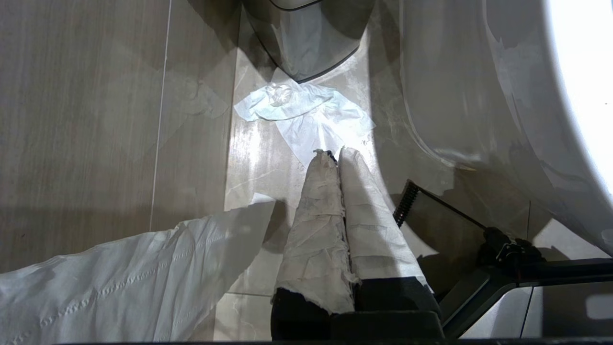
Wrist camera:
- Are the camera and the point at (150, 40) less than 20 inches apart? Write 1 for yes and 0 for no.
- 1
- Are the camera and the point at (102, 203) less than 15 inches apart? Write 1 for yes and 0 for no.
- 1
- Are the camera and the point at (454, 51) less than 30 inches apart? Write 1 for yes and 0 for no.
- 1
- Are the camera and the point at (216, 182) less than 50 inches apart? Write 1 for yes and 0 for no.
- 1
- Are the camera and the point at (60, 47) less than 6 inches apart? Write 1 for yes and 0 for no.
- 0
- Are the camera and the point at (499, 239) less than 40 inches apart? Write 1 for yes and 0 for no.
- 1
